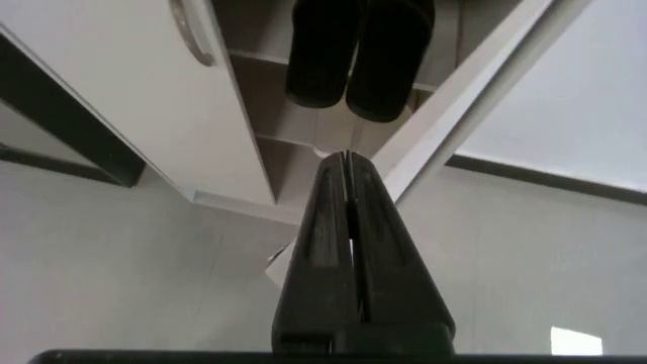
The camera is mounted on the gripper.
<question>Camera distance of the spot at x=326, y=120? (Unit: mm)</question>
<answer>Roughly 678 millimetres</answer>
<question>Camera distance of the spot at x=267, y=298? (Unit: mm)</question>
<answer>Roughly 945 millimetres</answer>
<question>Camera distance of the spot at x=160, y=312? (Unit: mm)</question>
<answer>Roughly 933 millimetres</answer>
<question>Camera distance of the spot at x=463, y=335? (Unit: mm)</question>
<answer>Roughly 902 millimetres</answer>
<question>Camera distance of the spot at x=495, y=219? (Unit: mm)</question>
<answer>Roughly 1009 millimetres</answer>
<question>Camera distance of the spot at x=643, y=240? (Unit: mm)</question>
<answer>Roughly 997 millimetres</answer>
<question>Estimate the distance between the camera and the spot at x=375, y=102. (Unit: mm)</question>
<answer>Roughly 420 millimetres</answer>
